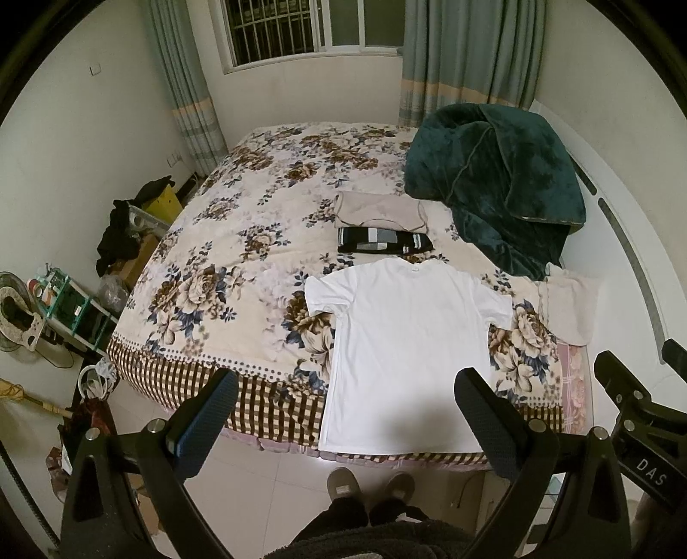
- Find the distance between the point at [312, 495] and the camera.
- 0.794m.
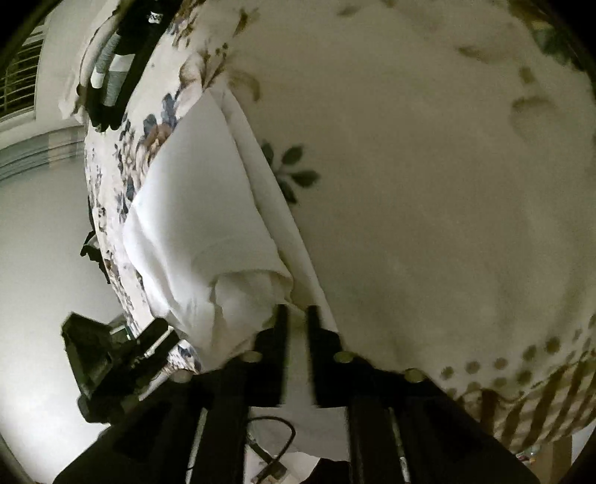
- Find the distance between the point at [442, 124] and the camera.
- 0.079m.
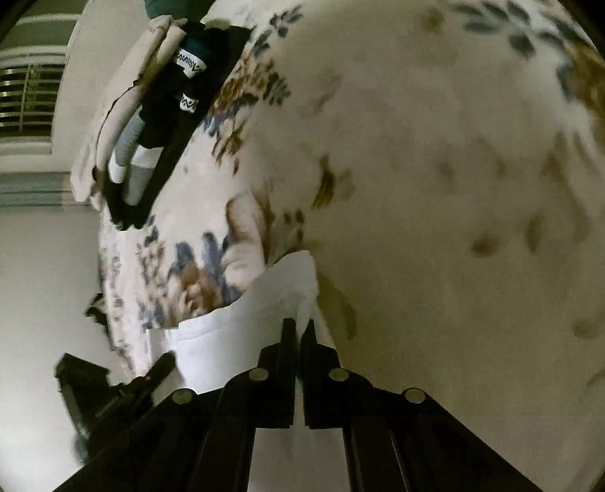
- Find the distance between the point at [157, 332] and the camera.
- 0.318m.
